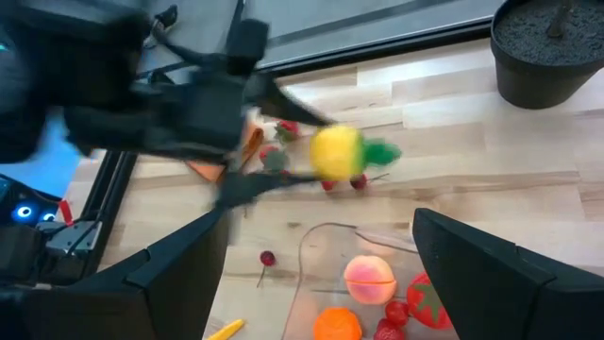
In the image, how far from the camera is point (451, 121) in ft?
1.341

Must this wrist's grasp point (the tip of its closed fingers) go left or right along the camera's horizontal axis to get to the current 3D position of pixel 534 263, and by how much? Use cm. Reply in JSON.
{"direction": "right", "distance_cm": 4.1}

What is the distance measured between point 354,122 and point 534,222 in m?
0.255

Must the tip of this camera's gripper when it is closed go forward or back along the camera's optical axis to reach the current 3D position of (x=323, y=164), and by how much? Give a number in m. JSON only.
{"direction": "forward", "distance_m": 0.167}

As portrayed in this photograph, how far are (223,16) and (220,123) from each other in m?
2.583

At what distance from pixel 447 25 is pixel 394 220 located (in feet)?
1.014

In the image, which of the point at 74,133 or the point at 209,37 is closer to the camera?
the point at 74,133

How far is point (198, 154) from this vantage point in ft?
0.762

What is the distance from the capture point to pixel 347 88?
49.8cm

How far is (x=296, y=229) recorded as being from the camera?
429 mm

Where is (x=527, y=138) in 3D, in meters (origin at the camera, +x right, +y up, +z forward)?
(0.271, 0.037, 0.364)

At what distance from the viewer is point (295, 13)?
6.928 feet

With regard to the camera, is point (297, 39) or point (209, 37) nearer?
point (297, 39)

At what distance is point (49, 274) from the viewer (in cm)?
48.6

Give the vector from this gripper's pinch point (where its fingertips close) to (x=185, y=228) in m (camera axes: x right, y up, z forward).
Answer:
(-0.043, 0.002, -0.023)

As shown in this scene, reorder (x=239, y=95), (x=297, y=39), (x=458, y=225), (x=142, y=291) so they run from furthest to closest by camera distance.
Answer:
(x=297, y=39), (x=239, y=95), (x=458, y=225), (x=142, y=291)

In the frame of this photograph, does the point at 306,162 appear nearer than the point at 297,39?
Yes

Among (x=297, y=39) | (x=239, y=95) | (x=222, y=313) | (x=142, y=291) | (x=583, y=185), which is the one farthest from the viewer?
(x=297, y=39)

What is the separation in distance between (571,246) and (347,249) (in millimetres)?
230

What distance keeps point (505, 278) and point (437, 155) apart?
35.7 cm

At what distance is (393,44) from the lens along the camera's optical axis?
48.0cm

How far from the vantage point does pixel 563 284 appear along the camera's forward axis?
5.8 cm

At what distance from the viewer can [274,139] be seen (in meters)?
0.513

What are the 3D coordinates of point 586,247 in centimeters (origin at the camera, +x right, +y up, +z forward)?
(28.3, -7.8, 30.1)

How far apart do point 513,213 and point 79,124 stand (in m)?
0.418

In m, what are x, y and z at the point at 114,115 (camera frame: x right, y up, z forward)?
(-0.131, 0.038, 0.216)

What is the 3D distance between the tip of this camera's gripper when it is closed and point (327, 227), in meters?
0.310
